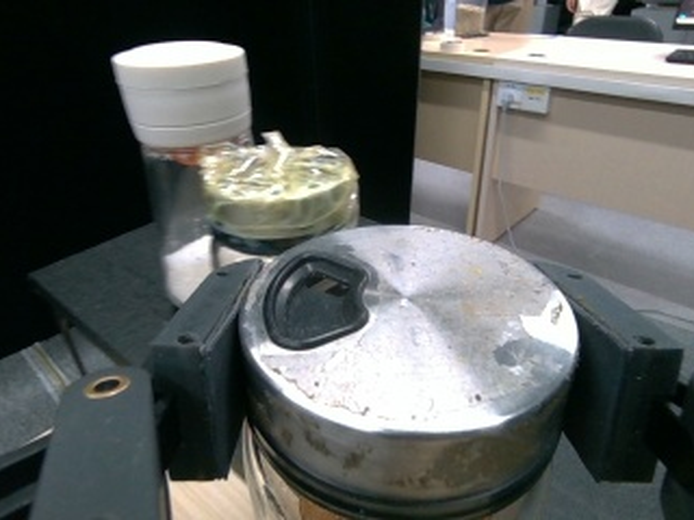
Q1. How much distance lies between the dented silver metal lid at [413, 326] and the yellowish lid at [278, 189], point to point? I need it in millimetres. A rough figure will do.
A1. 89

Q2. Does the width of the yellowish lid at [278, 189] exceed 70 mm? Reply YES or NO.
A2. NO

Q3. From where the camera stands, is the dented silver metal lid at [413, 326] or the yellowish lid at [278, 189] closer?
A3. dented silver metal lid

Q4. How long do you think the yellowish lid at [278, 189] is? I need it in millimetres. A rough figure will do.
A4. 52

